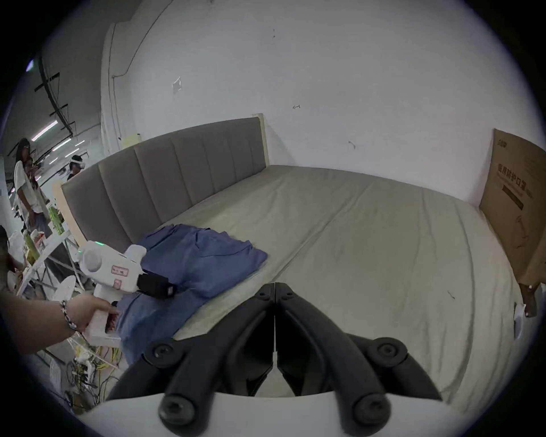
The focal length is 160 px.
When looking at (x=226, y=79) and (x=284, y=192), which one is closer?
(x=284, y=192)

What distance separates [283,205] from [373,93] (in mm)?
767

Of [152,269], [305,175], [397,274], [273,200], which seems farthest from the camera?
[305,175]

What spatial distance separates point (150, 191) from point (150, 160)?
0.124 meters

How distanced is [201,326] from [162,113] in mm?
2587

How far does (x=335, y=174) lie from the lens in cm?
83.6

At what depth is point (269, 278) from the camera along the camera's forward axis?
1.087ft

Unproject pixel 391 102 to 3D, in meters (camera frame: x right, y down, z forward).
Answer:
(0.604, -0.592, 0.530)

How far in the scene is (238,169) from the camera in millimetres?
910

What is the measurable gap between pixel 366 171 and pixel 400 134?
0.304m

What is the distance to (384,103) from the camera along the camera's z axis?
0.553m

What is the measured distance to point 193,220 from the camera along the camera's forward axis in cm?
58.9

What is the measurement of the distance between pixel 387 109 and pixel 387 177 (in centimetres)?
38.4

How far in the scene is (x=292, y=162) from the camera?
3.500ft

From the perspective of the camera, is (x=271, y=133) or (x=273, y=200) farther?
(x=271, y=133)

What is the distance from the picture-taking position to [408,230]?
0.386m

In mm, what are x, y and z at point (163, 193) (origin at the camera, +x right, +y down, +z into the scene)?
(-459, -107, 570)

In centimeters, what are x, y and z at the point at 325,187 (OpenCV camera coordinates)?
(23.9, -14.4, 69.8)

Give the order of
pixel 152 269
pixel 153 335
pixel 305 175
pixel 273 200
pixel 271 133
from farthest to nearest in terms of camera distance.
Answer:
pixel 271 133, pixel 305 175, pixel 273 200, pixel 152 269, pixel 153 335

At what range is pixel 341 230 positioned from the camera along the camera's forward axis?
43.5cm

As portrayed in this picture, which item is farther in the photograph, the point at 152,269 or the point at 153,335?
the point at 152,269

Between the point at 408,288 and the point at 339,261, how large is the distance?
0.577ft

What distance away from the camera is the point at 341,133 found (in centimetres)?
78.5
